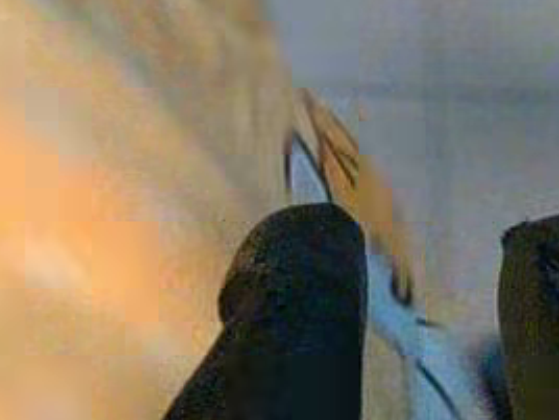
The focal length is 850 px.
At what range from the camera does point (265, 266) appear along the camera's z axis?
3.24 inches

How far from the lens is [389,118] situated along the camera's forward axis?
684 mm

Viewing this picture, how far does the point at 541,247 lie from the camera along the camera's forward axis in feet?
0.287

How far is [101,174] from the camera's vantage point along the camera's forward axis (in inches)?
5.66

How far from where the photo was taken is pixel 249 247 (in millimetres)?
89

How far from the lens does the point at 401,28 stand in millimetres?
709

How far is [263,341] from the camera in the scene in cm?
7.2

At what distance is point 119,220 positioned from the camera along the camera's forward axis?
144 mm

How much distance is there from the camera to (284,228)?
8.9 cm
